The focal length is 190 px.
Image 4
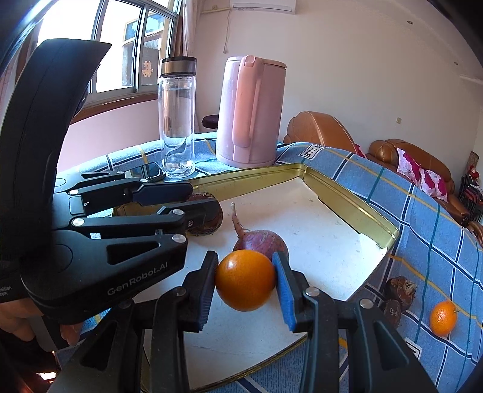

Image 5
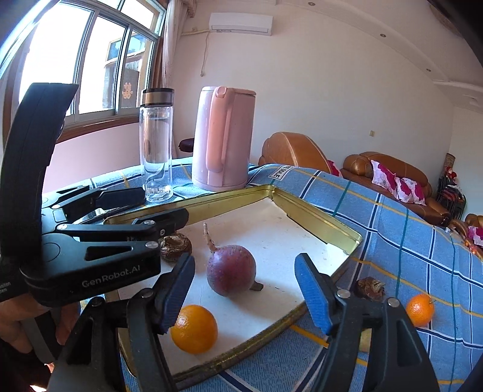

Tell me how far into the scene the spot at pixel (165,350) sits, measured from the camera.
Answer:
roughly 10.8 centimetres
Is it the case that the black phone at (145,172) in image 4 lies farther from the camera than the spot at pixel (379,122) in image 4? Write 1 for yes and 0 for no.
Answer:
0
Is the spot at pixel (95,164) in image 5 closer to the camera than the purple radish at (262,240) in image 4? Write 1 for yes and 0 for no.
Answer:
0
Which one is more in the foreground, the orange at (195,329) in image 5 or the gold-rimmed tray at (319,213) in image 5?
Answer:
the orange
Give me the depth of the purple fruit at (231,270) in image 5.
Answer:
roughly 14.8 centimetres
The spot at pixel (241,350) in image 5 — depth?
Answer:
roughly 9.3 centimetres
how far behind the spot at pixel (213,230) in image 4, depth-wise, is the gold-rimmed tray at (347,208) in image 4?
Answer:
roughly 7.4 centimetres
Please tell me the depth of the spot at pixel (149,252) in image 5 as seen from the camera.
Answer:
roughly 8.5 centimetres
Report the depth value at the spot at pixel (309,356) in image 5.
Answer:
roughly 11.8 centimetres
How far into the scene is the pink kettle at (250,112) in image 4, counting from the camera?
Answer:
roughly 26.1 centimetres
